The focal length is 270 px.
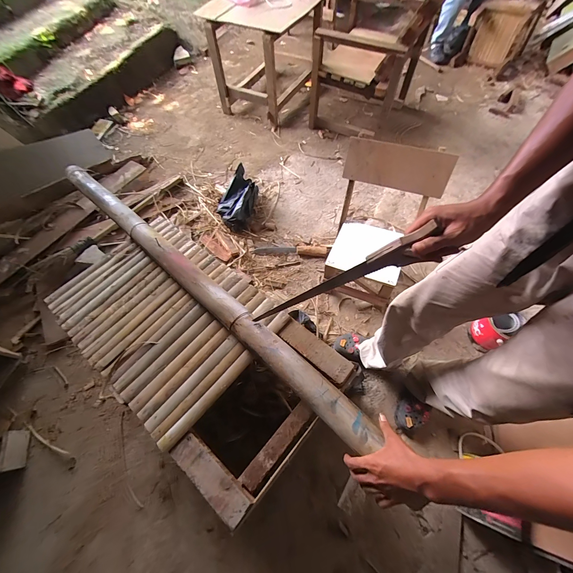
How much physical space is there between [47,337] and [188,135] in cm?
154.1

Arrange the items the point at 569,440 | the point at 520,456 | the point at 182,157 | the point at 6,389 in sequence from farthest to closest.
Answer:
the point at 182,157, the point at 6,389, the point at 569,440, the point at 520,456

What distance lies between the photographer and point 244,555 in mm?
830

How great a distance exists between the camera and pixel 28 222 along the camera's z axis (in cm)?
133.6

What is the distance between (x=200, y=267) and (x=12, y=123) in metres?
1.824

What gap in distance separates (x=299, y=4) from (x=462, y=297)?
209.6 cm

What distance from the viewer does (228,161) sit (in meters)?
1.793

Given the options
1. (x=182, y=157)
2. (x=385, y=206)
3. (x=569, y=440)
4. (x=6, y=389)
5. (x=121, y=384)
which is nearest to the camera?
(x=121, y=384)

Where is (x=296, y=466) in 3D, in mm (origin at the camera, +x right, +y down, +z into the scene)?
(31, 582, 864)

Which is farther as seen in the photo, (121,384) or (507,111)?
(507,111)

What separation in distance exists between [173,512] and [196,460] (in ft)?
1.730

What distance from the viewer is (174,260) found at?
2.327 ft

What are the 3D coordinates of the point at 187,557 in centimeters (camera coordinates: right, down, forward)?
(-31.0, 84.8, 83.9)

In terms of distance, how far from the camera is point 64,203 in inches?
56.90

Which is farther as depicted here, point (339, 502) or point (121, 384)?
point (339, 502)

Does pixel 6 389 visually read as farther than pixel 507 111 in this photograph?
No

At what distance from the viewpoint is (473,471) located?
34.8 centimetres

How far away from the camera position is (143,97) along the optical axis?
2.126m

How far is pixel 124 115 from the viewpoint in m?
2.009

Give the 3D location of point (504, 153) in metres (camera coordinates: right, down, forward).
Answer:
(1.317, -0.802, 1.619)

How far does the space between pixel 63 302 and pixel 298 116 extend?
6.743 ft

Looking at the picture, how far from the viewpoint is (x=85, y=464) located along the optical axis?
95.8cm

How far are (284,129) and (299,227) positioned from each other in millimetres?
932
